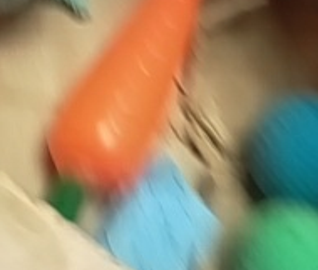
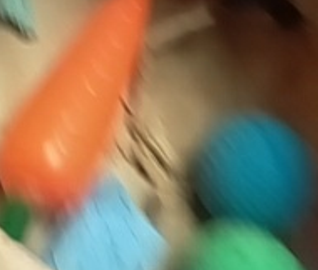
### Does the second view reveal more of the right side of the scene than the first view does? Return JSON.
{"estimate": "yes"}

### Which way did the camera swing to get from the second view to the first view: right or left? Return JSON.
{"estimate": "left"}

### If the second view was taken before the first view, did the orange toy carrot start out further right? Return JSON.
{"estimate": "no"}

